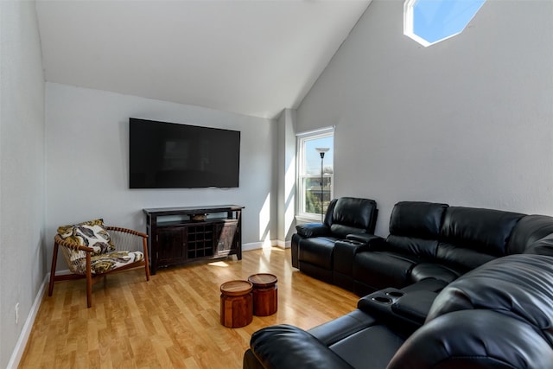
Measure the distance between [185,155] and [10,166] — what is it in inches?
95.1

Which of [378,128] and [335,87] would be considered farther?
[335,87]

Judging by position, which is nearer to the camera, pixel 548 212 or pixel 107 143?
pixel 548 212

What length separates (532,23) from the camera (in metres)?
2.35

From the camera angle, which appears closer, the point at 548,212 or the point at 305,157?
the point at 548,212

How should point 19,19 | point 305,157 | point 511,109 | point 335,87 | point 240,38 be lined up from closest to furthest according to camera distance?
point 19,19, point 511,109, point 240,38, point 335,87, point 305,157

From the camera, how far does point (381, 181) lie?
3.62 metres

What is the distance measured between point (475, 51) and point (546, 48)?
1.78 ft

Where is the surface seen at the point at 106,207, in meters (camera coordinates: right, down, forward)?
(-2.30, 0.32, 3.65)

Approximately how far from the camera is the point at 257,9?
10.6 feet

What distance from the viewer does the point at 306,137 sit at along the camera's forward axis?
5027mm

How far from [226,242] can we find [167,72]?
2.58 metres

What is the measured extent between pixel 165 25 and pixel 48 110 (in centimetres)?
177

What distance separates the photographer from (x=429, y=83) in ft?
10.1

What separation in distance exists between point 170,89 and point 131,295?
2.77 metres

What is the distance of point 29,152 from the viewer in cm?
240

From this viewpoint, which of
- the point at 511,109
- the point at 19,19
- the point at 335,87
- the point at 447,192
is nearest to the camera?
the point at 19,19

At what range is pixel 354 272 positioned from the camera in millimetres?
2918

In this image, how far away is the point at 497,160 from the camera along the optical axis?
258 cm

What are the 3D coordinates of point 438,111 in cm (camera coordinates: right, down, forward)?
(181, -81, 301)

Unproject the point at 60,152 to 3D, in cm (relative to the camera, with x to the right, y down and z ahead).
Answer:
(-268, -40, 336)

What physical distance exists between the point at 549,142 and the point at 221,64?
12.1 ft

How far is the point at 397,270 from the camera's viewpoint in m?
2.52
